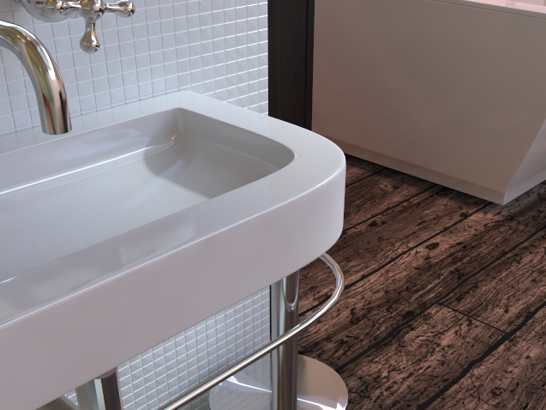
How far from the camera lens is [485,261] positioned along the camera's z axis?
2110mm

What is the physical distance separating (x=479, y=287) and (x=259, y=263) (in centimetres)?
142

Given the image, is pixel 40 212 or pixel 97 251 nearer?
pixel 97 251

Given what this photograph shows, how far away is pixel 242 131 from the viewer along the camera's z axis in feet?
2.84

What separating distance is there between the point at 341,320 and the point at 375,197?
73 cm

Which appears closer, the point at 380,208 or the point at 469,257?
the point at 469,257

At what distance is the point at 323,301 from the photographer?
6.34ft

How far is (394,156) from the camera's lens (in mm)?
2560

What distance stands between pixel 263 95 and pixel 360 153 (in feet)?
5.41

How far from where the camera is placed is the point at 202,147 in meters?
0.92

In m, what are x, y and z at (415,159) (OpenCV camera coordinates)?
(0.47, -0.15, 2.50)

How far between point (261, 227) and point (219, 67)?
42 centimetres

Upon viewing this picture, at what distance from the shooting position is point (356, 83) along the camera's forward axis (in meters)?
2.53

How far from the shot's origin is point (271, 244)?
69 cm

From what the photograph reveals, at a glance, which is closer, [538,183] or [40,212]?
[40,212]

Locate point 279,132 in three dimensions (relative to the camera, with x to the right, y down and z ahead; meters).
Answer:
(0.01, -0.08, 0.85)

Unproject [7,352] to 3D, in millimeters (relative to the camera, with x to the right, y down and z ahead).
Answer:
(-179, 100, 527)

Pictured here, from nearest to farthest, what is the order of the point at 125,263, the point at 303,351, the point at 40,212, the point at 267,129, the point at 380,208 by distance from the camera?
1. the point at 125,263
2. the point at 40,212
3. the point at 267,129
4. the point at 303,351
5. the point at 380,208

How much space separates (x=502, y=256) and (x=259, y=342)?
1049 millimetres

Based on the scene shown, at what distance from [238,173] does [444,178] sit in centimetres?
175

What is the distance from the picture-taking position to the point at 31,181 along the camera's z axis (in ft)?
2.71

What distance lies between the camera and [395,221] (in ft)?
7.66

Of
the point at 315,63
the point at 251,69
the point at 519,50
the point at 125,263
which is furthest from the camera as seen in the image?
the point at 315,63
